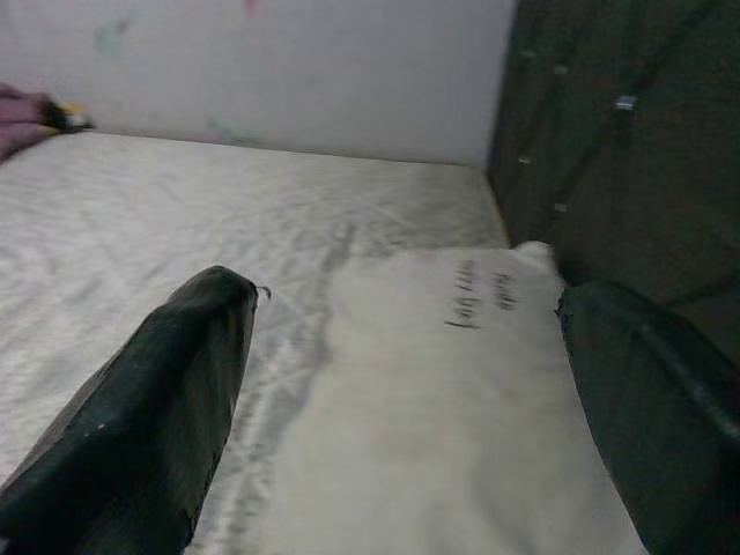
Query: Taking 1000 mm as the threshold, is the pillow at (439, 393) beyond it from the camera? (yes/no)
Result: No
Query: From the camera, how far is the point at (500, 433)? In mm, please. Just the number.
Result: 359
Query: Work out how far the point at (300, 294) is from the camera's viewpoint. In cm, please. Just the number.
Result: 80.3
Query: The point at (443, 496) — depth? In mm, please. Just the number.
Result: 320
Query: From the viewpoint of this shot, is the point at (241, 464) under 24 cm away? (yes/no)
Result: No
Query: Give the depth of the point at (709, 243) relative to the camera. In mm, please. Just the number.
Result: 363
